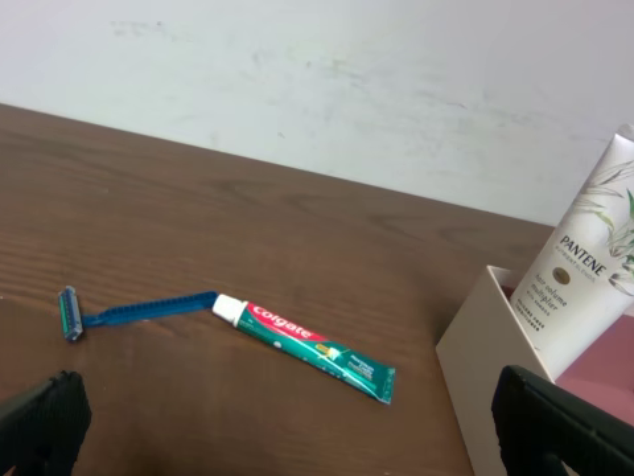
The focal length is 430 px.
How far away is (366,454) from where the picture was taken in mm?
274

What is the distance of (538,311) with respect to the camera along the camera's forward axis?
282 mm

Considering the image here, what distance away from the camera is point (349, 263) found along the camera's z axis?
0.455m

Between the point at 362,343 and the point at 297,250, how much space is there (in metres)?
0.128

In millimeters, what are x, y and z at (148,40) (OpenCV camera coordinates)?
(-210, -246, 517)

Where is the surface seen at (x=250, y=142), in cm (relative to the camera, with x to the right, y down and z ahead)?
(-9.5, -13.4, 59.6)

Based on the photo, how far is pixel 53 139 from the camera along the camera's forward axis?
50.1 cm

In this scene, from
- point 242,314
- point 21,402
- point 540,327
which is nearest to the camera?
point 21,402

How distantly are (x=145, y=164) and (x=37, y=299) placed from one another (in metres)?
0.253

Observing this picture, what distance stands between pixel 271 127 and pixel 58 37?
0.289m

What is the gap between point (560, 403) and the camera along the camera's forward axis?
78 mm

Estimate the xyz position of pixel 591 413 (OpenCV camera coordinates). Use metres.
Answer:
(0.045, 0.029, 0.074)

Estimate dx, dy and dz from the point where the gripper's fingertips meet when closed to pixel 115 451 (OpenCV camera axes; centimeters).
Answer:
(-10.3, 8.4, 13.3)

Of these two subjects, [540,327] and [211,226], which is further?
[211,226]

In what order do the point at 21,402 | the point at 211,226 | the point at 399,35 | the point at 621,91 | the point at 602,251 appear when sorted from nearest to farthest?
the point at 21,402
the point at 602,251
the point at 211,226
the point at 399,35
the point at 621,91

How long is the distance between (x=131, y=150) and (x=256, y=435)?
411 millimetres

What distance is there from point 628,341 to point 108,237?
45.3cm

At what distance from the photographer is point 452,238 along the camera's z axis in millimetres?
570

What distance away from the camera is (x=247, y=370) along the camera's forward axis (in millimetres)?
301

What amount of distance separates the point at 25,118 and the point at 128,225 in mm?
274

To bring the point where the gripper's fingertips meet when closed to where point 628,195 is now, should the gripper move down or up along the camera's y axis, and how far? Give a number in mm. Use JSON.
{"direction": "up", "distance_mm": 58}

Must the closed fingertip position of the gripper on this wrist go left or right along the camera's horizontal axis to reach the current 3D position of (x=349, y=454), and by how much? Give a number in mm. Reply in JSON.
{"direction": "right", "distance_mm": 29}

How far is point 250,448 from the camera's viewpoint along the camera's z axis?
25.3 cm

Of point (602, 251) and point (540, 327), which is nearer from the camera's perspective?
point (602, 251)

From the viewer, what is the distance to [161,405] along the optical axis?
0.850ft

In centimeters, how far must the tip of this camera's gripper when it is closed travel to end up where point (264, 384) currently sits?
21.4

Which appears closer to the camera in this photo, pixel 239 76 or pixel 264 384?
pixel 264 384
